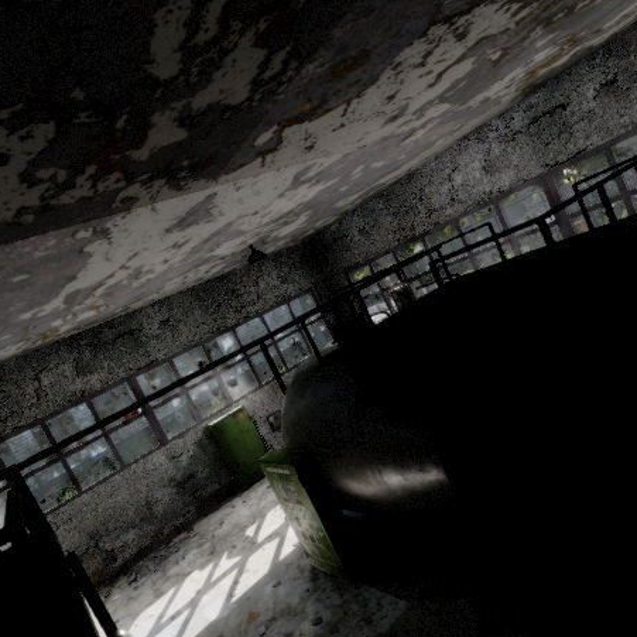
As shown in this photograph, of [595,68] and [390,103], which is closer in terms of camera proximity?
[390,103]

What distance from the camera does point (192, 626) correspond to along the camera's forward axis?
848cm

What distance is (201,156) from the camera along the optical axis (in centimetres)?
518

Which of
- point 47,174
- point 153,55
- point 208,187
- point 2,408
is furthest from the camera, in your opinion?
point 2,408

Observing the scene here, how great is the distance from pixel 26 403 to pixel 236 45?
12056 mm

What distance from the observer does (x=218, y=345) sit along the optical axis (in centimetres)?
4094

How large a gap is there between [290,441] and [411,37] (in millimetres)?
6758

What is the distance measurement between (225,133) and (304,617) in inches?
299

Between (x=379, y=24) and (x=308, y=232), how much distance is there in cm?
1219

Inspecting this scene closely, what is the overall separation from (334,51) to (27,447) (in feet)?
117

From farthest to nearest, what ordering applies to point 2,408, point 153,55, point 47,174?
point 2,408
point 47,174
point 153,55

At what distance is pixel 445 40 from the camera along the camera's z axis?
18.3ft

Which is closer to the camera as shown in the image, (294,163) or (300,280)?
(294,163)

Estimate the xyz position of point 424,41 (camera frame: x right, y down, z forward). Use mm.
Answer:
(1134, -3017, 5290)

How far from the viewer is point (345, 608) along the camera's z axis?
7.28 m

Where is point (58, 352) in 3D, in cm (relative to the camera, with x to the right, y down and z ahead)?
(-761, 99, 1263)

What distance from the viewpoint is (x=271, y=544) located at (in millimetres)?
10334

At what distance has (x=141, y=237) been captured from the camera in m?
7.06

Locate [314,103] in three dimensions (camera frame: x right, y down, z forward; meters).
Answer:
(-0.07, -2.45, 5.39)

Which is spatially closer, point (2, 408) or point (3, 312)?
point (3, 312)

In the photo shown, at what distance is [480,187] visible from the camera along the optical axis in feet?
43.3

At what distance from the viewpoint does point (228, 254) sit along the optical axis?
12.7 m

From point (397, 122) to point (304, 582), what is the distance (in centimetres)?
855
